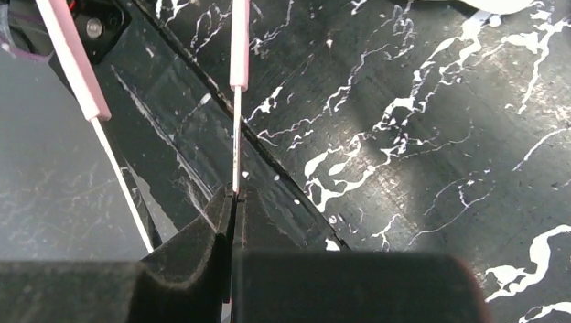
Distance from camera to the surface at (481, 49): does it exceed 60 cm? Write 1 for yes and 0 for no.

0

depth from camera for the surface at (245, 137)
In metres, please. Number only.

0.350

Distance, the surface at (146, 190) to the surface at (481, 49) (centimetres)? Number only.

31.6

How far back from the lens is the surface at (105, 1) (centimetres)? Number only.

37.2

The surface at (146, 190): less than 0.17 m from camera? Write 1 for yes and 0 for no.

0

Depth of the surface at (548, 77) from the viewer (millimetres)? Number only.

267

